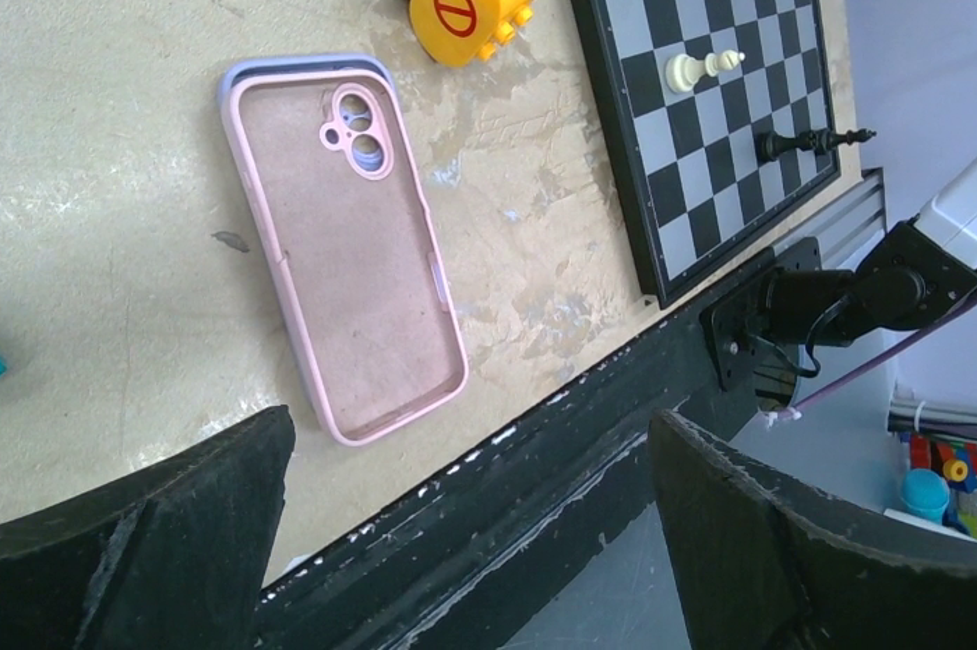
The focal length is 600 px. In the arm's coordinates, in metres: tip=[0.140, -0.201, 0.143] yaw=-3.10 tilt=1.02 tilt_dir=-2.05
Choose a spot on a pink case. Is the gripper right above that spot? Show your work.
Pink case: at (342, 216)
Spot straight below the gripper: (275, 373)
Gap right in the image ≈ 0.023 m
Gap up in the image ≈ 0.067 m
Image right, in the arm's axes = (cos(yaw), sin(yaw)) = (cos(-3.10), sin(-3.10)) = (-0.999, -0.042)
Image up, in the arm's axes = (-sin(yaw), cos(yaw)) = (0.042, -0.999)
Move = gap right * image right + gap up * image up = 0.023 * (-0.999, -0.042) + 0.067 * (0.042, -0.999) = (-0.020, -0.068) m
Goal = tip + move = (0.140, -0.201) + (-0.020, -0.068) = (0.120, -0.269) m
Length of the move = sqrt((-0.020)^2 + (-0.068)^2) = 0.071 m
Lined up (within 0.02 m)? 0.071 >= 0.02, so no
